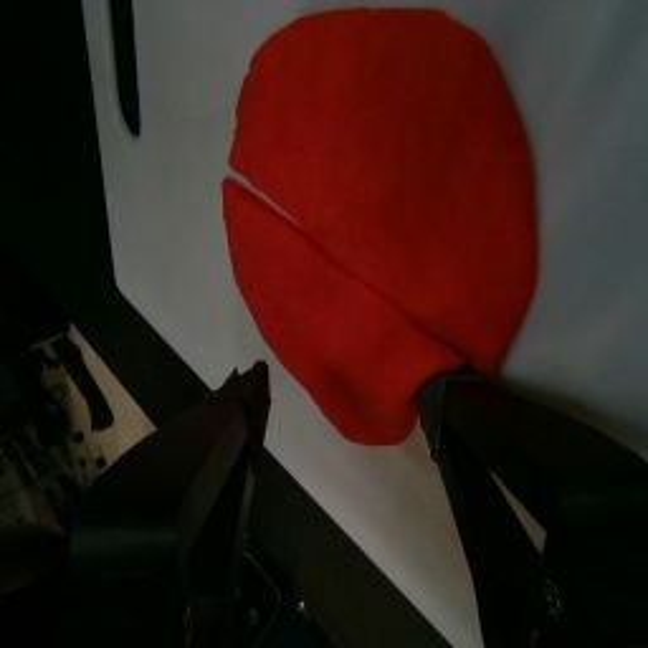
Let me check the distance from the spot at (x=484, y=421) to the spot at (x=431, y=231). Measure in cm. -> Approximately 4.2 centimeters.
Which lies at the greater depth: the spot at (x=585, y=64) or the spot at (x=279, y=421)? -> I think the spot at (x=279, y=421).
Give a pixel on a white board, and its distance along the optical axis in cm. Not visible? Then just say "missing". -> (x=570, y=380), 11.2 centimeters
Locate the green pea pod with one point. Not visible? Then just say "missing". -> missing
